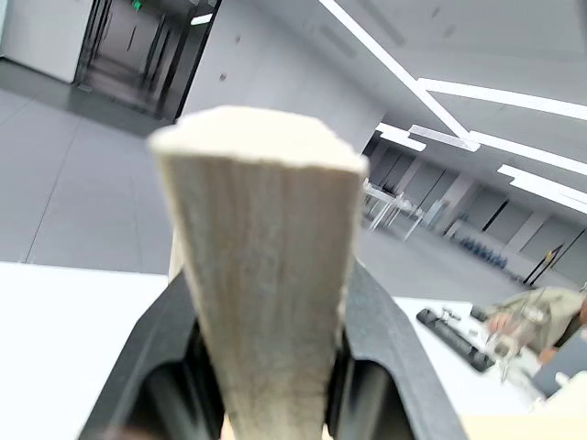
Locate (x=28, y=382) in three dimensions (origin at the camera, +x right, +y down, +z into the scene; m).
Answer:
(-0.245, 0.147, 0.259)

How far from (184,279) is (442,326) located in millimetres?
916

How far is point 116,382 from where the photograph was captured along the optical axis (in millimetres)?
51

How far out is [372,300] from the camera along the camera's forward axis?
0.064m

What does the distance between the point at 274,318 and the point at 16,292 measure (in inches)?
16.80

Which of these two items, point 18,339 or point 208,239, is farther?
point 18,339

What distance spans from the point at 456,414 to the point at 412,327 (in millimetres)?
16

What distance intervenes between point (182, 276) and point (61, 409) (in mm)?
303

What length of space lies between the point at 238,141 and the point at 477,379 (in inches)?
34.89

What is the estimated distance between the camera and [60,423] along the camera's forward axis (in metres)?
0.244

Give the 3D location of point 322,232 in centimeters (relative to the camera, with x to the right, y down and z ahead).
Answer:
(0.6, 0.1, 4.7)

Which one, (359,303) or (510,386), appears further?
(510,386)

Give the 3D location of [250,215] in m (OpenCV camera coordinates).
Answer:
(-0.006, -0.002, 0.046)

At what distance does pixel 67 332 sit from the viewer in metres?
0.320

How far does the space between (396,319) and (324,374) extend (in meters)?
0.020

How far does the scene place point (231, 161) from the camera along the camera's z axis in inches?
1.64

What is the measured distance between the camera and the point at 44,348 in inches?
11.52

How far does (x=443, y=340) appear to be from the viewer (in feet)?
2.562

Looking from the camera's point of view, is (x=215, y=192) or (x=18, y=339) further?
(x=18, y=339)

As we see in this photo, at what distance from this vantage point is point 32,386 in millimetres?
258

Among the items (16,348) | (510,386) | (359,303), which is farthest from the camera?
(510,386)

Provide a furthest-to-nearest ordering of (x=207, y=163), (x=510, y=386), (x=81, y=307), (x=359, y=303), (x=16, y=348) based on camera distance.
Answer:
(x=510, y=386) > (x=81, y=307) > (x=16, y=348) > (x=359, y=303) > (x=207, y=163)

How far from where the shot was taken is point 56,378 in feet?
0.900
